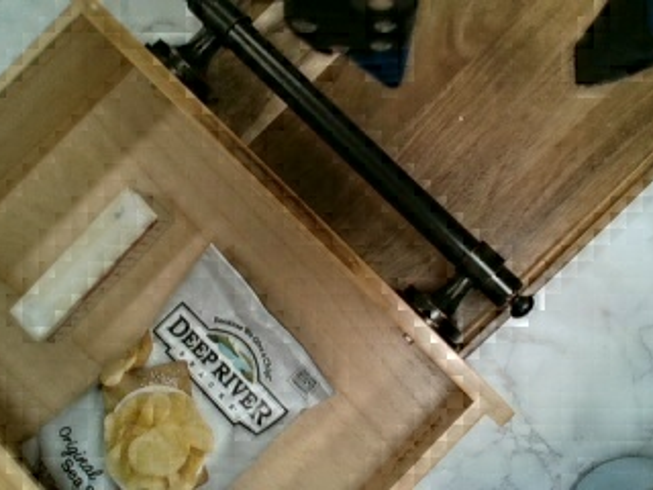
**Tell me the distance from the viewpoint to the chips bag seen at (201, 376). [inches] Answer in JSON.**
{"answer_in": 16.4}

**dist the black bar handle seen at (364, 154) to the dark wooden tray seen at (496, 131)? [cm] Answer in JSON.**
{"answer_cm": 12.0}

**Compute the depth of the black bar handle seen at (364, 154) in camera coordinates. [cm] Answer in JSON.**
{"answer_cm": 38.9}

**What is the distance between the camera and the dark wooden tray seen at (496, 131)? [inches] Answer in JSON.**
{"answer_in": 17.7}

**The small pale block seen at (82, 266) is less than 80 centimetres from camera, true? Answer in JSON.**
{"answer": true}

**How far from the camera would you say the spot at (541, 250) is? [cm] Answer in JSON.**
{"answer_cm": 44.0}

